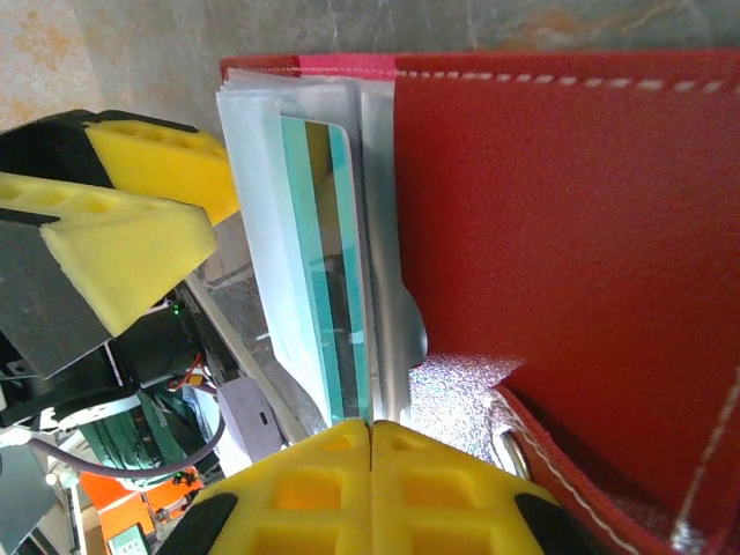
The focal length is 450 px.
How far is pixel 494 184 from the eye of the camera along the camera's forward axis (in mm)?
67

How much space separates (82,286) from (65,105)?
1.877ft

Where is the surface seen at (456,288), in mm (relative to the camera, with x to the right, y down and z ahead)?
(15, 3, 83)

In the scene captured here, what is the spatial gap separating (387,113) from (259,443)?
262mm

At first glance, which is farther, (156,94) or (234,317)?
(234,317)

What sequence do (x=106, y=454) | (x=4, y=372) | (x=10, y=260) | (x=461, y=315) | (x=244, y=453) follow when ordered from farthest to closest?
1. (x=106, y=454)
2. (x=244, y=453)
3. (x=4, y=372)
4. (x=10, y=260)
5. (x=461, y=315)

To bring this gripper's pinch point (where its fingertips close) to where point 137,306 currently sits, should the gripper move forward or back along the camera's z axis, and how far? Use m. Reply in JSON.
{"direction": "forward", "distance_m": 0.033}

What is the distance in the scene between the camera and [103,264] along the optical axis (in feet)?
0.386

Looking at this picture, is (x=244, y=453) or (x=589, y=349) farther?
(x=244, y=453)

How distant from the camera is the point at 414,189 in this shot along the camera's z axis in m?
0.083

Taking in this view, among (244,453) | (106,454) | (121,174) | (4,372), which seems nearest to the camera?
(4,372)

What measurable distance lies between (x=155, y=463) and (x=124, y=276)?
88.6cm

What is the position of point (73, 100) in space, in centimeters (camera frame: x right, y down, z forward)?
(-37.3, -21.5, 55.4)

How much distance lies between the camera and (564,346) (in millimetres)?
66

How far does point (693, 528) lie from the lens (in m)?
0.060

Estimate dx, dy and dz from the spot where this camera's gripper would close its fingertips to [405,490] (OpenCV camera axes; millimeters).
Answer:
(4, -3, -27)

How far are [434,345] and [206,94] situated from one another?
15.0 centimetres

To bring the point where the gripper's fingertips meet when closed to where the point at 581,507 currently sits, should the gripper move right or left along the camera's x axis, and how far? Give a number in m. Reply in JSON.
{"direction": "right", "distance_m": 0.031}

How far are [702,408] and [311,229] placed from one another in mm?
77

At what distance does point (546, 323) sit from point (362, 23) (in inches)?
2.58

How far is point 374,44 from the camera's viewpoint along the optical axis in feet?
0.283

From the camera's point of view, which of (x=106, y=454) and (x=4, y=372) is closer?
(x=4, y=372)

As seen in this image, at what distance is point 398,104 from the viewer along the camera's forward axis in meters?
0.079

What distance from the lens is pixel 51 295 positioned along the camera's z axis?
0.119 meters

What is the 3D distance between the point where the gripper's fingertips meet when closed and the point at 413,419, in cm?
2.4

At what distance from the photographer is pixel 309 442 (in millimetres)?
79

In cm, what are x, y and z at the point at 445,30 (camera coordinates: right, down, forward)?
(1.1, -3.8, 7.1)
